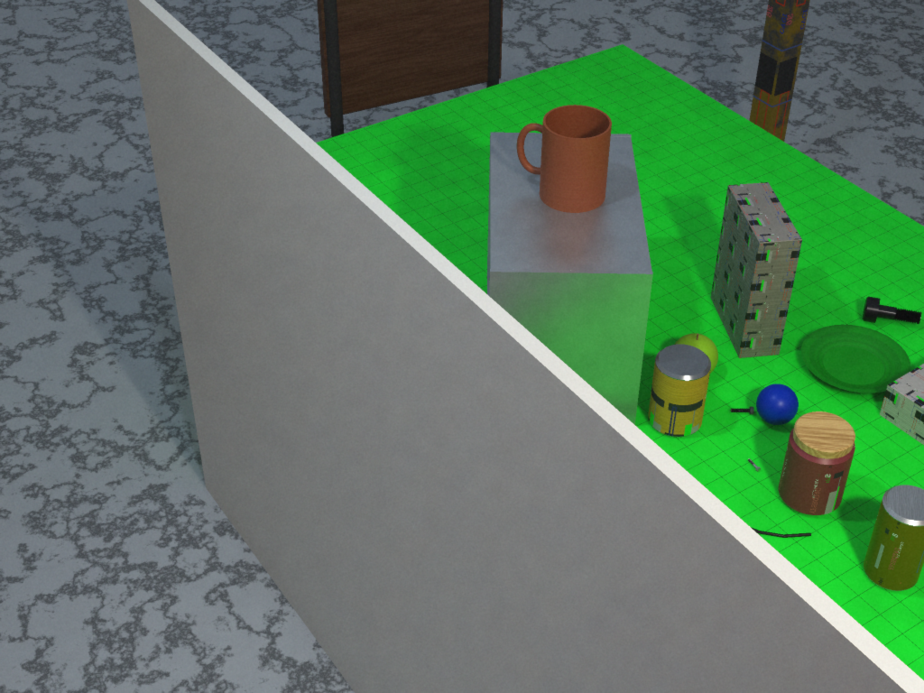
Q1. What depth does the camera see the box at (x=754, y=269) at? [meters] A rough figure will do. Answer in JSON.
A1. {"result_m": 1.9}

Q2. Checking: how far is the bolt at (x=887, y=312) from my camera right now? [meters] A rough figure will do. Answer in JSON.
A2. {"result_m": 2.0}

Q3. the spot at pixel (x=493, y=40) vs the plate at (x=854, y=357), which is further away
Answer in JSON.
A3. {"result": "spot at pixel (x=493, y=40)"}

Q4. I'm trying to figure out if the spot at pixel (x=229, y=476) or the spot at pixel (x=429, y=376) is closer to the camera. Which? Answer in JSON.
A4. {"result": "spot at pixel (x=429, y=376)"}

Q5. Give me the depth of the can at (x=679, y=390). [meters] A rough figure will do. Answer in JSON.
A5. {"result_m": 1.8}

